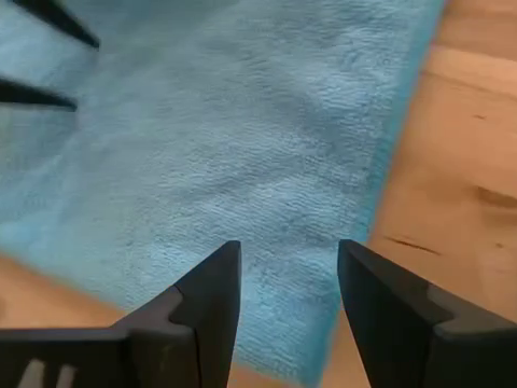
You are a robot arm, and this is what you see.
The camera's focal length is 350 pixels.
Operator: How far ahead along the tool axis is the blue towel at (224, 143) from the TCP? Tell me briefly.
Robot: 51 mm along the approach axis.
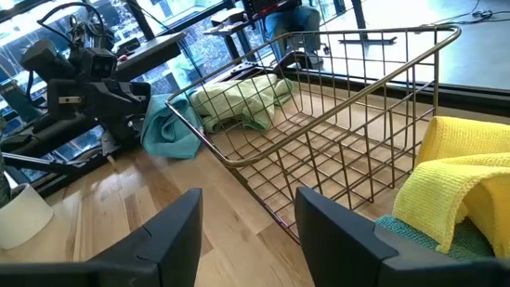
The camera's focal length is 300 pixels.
Operator: How far ahead along the tool axis is the yellow towel at (458, 186) from the TCP? Tell me briefly.
Robot: 54 mm along the approach axis.
